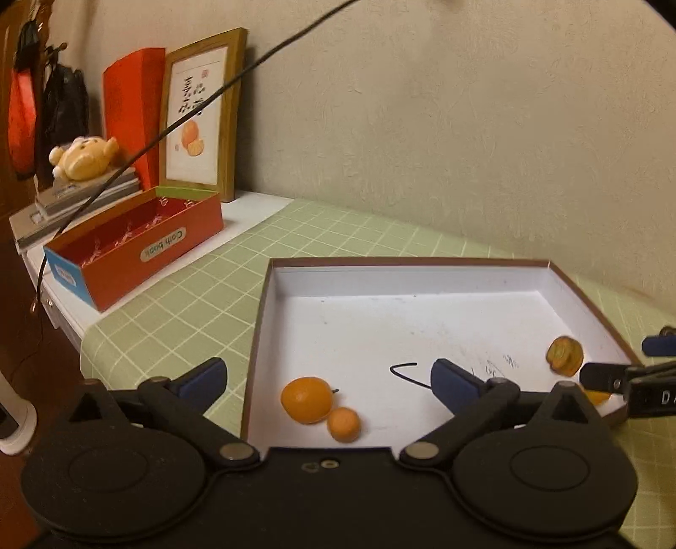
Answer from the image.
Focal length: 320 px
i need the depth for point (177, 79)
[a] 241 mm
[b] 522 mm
[b]
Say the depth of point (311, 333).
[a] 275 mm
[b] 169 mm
[a]
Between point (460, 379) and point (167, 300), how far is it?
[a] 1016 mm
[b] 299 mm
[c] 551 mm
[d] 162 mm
[b]
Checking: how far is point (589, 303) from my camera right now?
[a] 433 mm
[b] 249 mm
[b]
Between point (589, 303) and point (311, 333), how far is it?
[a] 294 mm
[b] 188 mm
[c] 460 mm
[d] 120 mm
[a]
